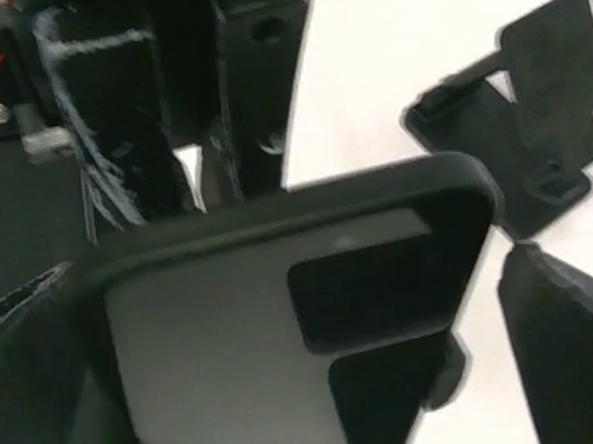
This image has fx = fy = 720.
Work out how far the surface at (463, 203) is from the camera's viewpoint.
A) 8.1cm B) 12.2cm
B
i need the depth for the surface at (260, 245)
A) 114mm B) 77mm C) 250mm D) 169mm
A
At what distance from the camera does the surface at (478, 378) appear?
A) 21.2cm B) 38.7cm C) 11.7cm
B
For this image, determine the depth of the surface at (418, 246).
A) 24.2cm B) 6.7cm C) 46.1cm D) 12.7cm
D
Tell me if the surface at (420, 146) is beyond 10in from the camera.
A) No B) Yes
B
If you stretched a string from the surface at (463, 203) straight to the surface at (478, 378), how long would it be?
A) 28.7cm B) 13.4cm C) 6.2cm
A
